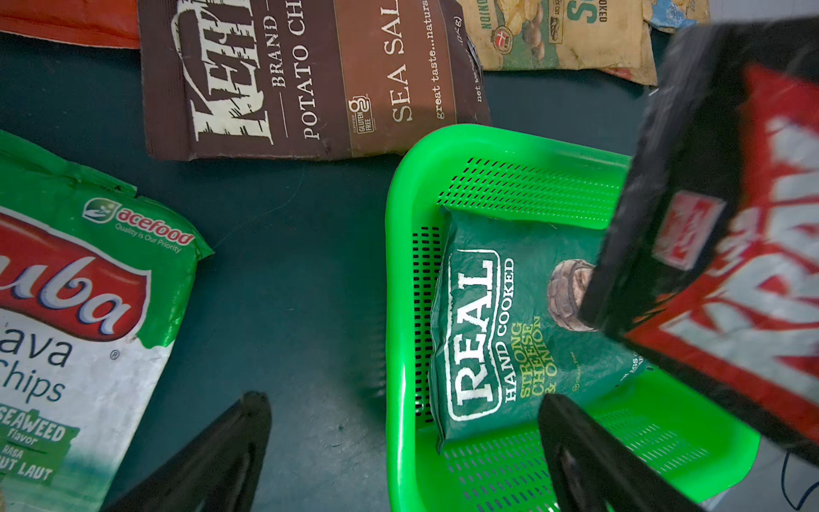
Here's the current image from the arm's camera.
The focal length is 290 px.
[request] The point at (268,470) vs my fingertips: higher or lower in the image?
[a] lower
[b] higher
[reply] [a]
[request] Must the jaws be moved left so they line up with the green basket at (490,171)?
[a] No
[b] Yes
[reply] [a]
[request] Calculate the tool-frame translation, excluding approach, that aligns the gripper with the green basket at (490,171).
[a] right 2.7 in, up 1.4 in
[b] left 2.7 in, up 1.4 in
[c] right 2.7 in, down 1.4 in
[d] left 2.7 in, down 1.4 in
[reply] [a]
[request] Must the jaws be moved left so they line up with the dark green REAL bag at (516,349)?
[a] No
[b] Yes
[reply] [a]
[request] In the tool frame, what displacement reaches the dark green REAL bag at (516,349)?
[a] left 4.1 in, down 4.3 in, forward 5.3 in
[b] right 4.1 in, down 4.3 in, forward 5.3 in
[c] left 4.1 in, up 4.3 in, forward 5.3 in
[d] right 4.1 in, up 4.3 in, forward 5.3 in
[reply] [b]
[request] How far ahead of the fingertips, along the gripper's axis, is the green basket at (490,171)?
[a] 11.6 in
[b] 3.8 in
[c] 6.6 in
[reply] [c]
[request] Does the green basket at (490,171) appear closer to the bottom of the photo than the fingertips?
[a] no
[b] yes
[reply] [a]
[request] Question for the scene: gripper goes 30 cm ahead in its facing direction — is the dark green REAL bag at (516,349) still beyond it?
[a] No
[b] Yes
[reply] [a]
